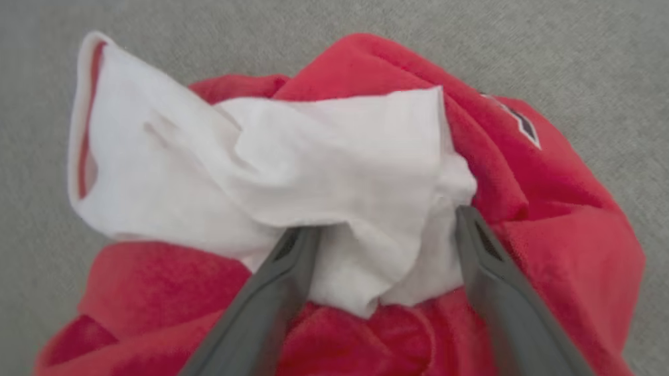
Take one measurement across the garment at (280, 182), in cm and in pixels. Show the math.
Real size ≈ 12.0 cm
Edge pixels: (69, 149), (454, 210)
Size in the image = √((454 - 69)² + (210 - 149)²) = 390 px
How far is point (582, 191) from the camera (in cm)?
10.6
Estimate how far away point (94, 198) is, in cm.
9.3
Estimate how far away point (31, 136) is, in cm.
17.7
